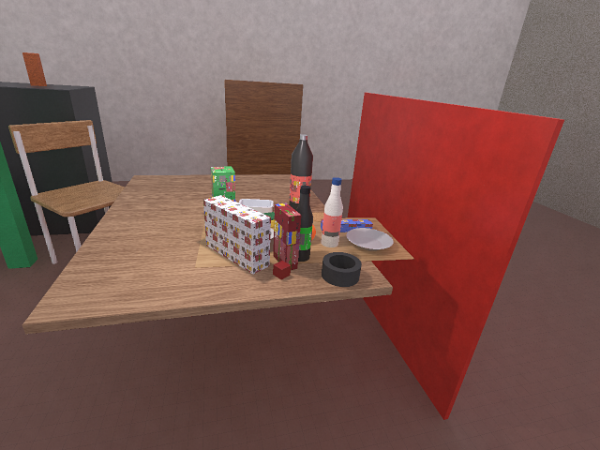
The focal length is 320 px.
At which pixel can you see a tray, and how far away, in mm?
(258, 203), 1374 mm

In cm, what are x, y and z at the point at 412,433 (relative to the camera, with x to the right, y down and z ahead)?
(42.1, 77.8, 119.8)

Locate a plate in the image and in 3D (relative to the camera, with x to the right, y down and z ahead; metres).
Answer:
(369, 239), at (0.250, 0.052, 1.150)

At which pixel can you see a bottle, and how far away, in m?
(333,216), 1.038 m

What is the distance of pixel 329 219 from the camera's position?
3.432 ft

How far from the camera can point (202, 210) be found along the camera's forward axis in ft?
4.286

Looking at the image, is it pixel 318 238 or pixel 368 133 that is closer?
pixel 318 238

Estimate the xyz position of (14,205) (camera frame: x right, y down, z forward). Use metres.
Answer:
(-1.657, -0.112, 1.864)

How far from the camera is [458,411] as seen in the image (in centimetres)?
129.3

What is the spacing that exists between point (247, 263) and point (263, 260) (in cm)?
4.9

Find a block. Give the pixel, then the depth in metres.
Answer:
[281, 270], 0.881 metres

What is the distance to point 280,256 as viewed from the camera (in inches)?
37.54

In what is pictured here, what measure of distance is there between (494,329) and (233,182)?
5.308 feet

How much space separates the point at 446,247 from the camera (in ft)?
3.915

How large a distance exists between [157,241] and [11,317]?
3.907ft

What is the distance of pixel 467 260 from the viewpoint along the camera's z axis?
109.7 centimetres

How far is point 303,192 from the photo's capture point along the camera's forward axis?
913mm

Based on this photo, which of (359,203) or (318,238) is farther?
(359,203)

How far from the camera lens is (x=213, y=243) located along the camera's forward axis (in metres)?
1.008

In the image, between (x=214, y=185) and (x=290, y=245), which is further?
(x=214, y=185)

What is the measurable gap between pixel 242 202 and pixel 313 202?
32.4cm
